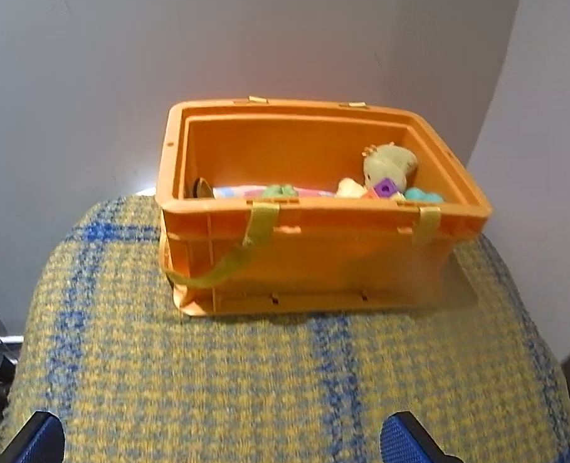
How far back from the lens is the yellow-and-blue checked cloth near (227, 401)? Approx. 311 millimetres
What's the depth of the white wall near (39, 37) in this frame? Approx. 355 millimetres
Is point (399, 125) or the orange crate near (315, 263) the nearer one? The orange crate near (315, 263)
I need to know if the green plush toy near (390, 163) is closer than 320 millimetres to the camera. No
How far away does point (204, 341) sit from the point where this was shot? Approx. 351 millimetres
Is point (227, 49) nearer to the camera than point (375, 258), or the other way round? Point (375, 258)
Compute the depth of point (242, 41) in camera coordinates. Approx. 415 millimetres
